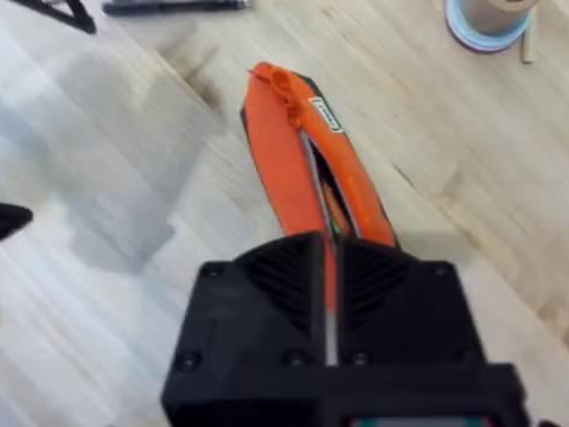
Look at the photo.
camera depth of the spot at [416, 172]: 406 millimetres
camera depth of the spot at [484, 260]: 399 millimetres
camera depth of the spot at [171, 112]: 424 millimetres
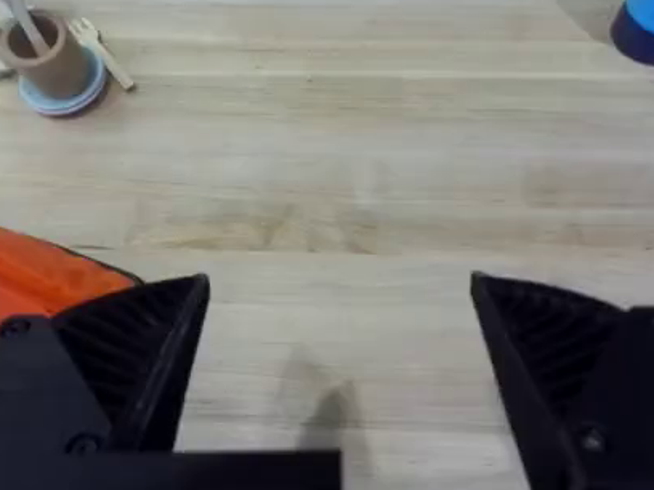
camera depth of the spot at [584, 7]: 575 millimetres
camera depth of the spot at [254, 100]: 550 millimetres
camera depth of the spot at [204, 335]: 460 millimetres
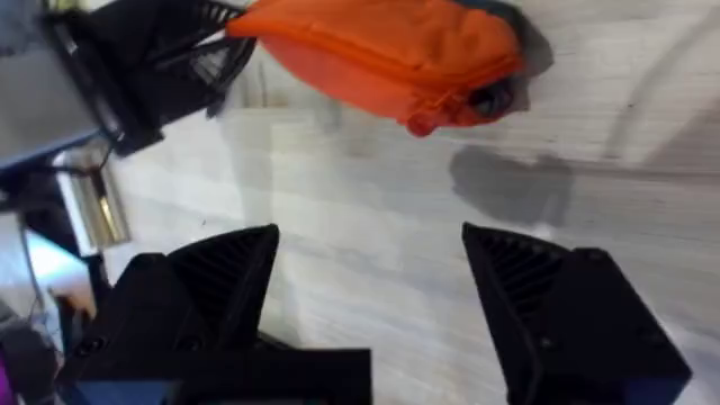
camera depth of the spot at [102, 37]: 278 millimetres
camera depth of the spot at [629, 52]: 234 millimetres
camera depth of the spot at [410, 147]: 339 millimetres
